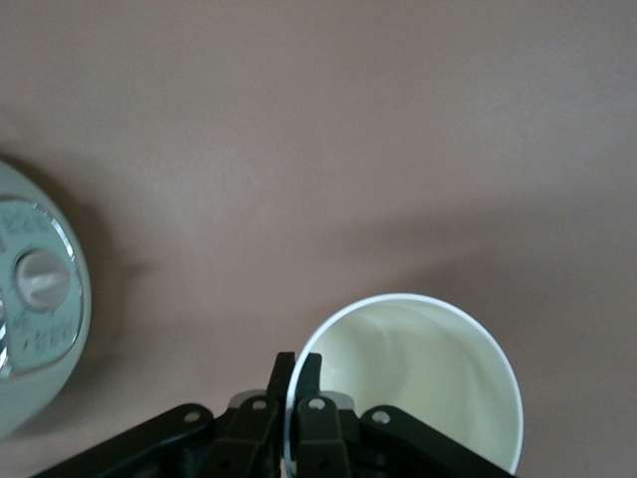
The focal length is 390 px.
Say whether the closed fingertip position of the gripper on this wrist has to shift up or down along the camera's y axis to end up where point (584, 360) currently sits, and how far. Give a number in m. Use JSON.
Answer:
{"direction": "down", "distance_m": 0.045}

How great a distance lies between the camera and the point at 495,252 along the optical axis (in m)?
0.34

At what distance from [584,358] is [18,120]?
543mm

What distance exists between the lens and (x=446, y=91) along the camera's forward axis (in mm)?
328

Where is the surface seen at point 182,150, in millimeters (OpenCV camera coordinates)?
(-120, -80, 332)

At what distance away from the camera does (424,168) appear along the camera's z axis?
333mm

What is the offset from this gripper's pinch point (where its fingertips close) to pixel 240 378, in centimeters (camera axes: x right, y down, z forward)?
(-6.4, 6.1, 18.5)

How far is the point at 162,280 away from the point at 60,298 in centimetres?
8.6

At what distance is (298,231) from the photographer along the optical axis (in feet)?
1.11

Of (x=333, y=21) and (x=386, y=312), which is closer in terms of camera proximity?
(x=386, y=312)

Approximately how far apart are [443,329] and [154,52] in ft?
1.05

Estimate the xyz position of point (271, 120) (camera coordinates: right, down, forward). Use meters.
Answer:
(-0.043, -0.105, 0.330)

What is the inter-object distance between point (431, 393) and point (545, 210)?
0.764 ft

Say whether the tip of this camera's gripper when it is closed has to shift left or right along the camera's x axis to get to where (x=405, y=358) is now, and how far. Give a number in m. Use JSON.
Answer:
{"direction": "right", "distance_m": 0.053}

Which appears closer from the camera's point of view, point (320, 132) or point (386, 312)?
point (386, 312)

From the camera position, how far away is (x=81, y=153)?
1.089 feet

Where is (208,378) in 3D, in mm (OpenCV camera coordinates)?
(-103, 123, 350)

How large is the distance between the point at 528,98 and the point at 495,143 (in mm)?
47

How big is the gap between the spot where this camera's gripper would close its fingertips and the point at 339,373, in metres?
0.05

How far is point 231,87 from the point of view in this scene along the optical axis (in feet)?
1.07

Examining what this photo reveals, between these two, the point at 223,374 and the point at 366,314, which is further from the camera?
the point at 223,374

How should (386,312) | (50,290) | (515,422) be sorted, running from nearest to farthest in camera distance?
(515,422), (386,312), (50,290)

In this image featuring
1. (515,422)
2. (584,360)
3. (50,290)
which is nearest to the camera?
(515,422)

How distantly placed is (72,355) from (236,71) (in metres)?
0.27

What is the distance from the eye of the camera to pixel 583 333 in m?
0.35

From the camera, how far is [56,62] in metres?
0.33

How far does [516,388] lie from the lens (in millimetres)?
140
